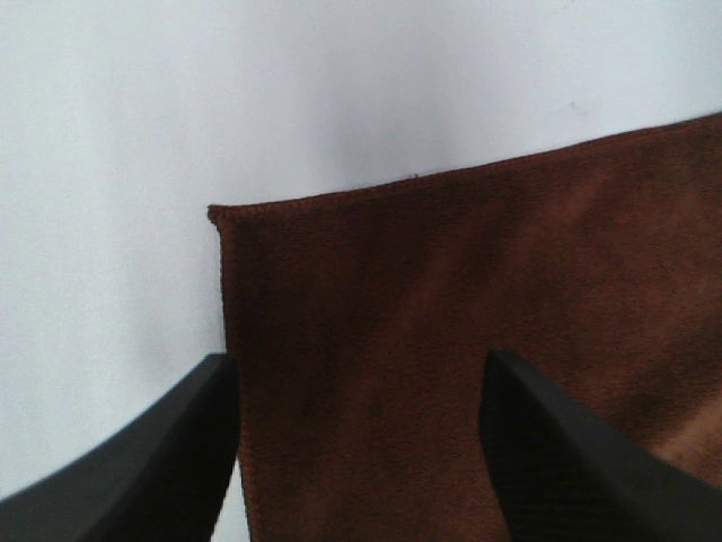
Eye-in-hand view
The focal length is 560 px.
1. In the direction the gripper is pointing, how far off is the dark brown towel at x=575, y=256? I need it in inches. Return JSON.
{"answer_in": 3.0}
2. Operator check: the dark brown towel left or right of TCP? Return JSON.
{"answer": "right"}
